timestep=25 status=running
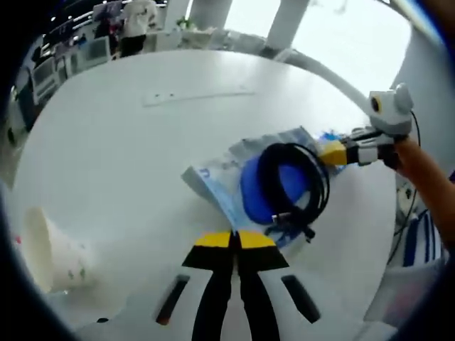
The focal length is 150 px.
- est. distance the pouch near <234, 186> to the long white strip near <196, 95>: 25cm
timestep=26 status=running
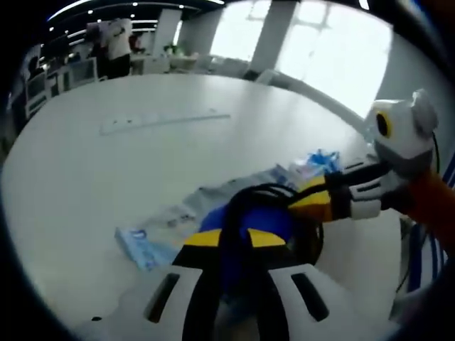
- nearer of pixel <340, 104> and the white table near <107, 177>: the white table near <107, 177>
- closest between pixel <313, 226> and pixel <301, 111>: pixel <313, 226>
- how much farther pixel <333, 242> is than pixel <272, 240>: 6cm
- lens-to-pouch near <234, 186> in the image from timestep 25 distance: 15cm
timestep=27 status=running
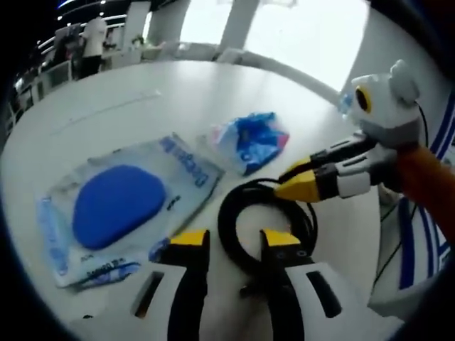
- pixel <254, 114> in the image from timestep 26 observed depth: 41cm
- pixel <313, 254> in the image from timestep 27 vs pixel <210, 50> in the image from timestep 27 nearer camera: pixel <313, 254> in the image from timestep 27
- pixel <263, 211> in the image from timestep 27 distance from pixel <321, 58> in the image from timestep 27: 229cm
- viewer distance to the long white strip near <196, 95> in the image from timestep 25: 30cm
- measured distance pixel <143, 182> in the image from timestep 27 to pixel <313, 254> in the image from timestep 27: 20cm
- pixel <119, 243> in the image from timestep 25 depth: 11cm
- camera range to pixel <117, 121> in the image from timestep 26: 22cm
